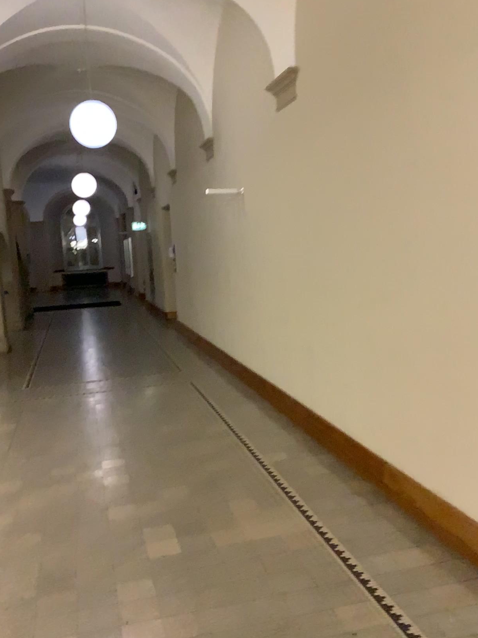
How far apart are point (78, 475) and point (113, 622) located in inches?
80.8

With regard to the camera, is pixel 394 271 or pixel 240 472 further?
pixel 240 472

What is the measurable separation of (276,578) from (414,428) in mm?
1286

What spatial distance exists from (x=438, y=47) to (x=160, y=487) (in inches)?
135

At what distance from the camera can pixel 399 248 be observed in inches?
155

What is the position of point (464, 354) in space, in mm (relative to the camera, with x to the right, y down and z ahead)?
(1216, 189, 3384)

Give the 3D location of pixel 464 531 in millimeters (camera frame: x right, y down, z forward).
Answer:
(1220, 1146, 3431)

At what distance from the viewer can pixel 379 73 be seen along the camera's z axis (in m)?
3.98

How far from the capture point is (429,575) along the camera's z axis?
3285 millimetres

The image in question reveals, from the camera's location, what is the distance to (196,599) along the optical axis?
3195 mm

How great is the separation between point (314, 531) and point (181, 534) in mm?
816

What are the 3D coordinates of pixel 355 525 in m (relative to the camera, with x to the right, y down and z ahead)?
(0.72, 1.27, 3.90)

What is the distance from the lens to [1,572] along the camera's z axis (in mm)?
3546

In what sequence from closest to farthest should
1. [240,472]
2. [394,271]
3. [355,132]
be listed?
[394,271], [355,132], [240,472]

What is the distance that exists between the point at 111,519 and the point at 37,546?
0.50m

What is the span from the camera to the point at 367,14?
4.07m

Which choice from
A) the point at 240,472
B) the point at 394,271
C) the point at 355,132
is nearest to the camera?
the point at 394,271

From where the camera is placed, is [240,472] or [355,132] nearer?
[355,132]

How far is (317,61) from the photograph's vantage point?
15.7ft

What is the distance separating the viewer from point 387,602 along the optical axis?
3.06m

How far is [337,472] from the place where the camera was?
4.91 meters

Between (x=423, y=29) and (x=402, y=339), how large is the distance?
184cm
